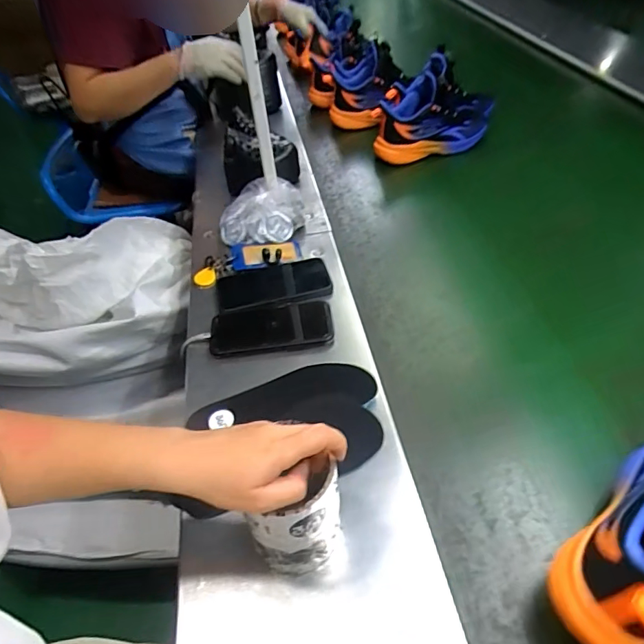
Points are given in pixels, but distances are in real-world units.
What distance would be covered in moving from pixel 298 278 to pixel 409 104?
53.1cm

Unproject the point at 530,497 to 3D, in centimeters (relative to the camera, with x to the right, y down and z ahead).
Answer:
(21.3, 17.9, 48.8)

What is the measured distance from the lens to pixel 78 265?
872 millimetres

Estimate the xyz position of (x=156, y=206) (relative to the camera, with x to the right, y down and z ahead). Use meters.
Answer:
(-0.435, -0.303, 1.259)

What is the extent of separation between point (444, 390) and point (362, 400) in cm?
11.2

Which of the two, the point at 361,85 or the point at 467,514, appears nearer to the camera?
the point at 467,514

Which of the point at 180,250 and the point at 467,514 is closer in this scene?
the point at 467,514

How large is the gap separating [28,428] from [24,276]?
1.924 feet

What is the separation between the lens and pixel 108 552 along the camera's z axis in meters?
0.933

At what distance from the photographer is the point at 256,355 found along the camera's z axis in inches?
24.81

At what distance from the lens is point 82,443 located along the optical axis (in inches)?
13.71

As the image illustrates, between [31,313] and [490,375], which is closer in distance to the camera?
[490,375]

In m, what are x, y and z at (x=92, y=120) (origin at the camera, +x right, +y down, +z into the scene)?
(-0.522, -0.458, 1.089)

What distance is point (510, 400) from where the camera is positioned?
1.892 feet

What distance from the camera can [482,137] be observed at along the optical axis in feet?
3.442

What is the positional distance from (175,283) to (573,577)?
750mm

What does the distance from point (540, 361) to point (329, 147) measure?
29.06 inches

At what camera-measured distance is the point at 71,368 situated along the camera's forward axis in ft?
2.712

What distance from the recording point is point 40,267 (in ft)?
2.667

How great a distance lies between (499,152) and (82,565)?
1.179 meters

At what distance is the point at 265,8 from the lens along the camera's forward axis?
132.8 cm

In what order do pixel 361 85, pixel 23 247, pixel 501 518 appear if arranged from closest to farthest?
pixel 501 518 → pixel 23 247 → pixel 361 85

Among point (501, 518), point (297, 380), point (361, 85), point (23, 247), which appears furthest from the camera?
point (361, 85)
